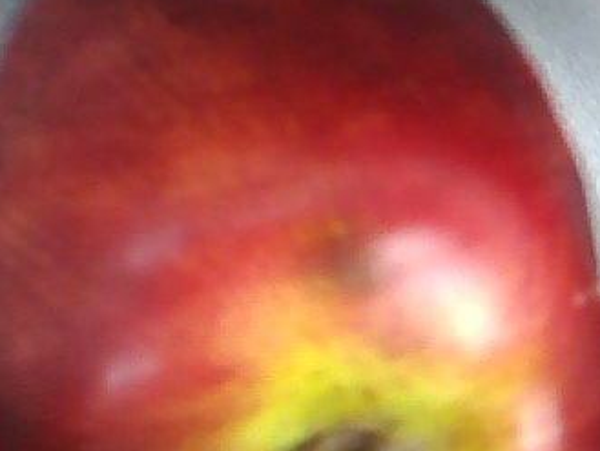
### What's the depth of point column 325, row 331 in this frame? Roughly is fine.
8 centimeters

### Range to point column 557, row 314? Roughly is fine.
9 centimeters

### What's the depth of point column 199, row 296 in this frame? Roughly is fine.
8 centimeters

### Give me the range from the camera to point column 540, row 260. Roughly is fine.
8 centimeters

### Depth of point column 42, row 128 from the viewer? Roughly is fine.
8 centimeters

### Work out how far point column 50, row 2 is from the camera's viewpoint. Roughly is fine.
10 centimeters

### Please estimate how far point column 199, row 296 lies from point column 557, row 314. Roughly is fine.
3 centimeters

